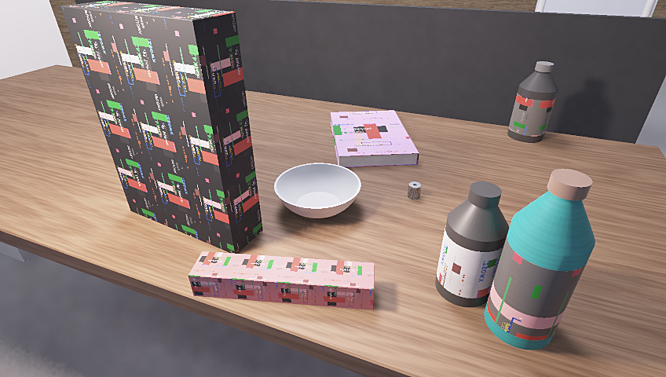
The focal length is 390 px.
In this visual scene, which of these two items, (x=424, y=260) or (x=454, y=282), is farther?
(x=424, y=260)

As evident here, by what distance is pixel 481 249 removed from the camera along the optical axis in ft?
1.27

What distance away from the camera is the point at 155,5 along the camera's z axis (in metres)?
0.44

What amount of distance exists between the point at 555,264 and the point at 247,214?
0.35m

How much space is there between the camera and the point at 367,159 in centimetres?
70.2

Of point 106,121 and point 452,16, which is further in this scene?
point 452,16

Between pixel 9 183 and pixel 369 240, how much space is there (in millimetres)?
621

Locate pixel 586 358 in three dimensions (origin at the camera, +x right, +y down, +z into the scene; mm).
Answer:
(247, 166, 380)

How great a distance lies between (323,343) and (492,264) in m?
0.19

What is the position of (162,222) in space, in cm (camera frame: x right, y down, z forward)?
(-24.5, 4.9, 56.0)

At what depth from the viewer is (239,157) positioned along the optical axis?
0.47m

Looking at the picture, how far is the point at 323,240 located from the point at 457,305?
0.19 m

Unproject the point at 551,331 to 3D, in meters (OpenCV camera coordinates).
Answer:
(0.212, 0.138, 0.378)

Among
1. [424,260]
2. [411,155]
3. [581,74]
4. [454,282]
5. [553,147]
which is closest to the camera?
[454,282]

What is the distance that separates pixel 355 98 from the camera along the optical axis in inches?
44.59

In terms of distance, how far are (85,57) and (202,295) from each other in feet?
1.03

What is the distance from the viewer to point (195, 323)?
1.19 metres

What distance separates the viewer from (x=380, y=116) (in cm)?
84.9

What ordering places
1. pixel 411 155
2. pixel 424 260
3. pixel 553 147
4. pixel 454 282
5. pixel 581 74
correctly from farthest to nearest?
pixel 581 74 > pixel 553 147 > pixel 411 155 > pixel 424 260 > pixel 454 282

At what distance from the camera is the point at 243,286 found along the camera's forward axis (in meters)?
0.43

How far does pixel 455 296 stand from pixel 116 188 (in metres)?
0.56

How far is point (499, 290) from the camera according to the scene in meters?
0.38

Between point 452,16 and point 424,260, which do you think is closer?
point 424,260
